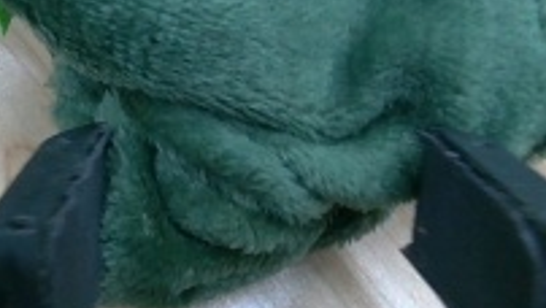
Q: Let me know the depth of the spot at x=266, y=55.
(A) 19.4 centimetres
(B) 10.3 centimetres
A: (B) 10.3 centimetres
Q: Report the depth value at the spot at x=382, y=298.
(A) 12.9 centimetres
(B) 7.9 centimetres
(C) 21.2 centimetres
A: (A) 12.9 centimetres
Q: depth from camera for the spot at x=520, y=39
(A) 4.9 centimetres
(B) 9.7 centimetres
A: (B) 9.7 centimetres
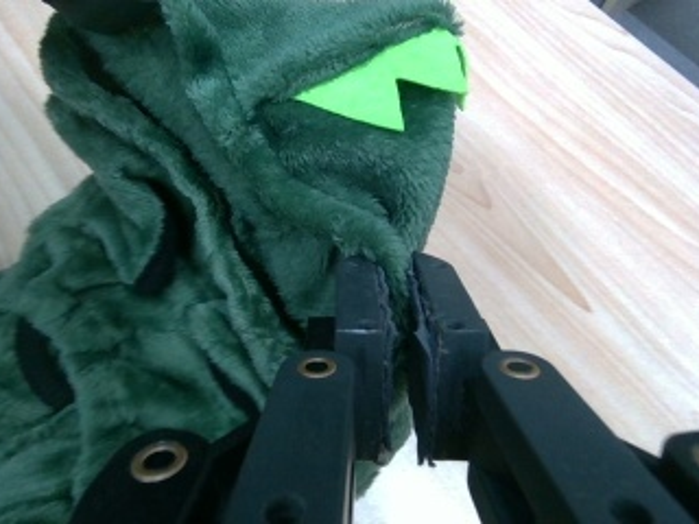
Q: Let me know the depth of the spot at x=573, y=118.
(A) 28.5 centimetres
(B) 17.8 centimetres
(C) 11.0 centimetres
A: (A) 28.5 centimetres
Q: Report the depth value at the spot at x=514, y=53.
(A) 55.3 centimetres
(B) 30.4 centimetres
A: (B) 30.4 centimetres
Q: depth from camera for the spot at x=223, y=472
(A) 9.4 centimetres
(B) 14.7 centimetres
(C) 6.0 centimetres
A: (C) 6.0 centimetres
